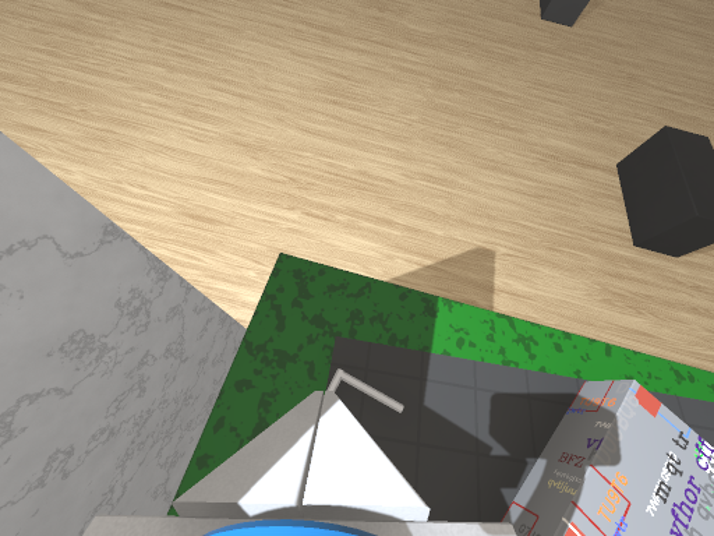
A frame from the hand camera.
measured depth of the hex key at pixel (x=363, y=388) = 0.2 metres
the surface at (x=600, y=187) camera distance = 1.3 metres
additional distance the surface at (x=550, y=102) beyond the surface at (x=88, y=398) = 1.2 metres
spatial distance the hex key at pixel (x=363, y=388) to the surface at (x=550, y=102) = 2.1 metres
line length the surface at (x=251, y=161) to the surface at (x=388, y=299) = 1.2 metres
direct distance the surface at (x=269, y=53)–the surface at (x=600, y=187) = 1.8 metres
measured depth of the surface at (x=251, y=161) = 1.2 metres
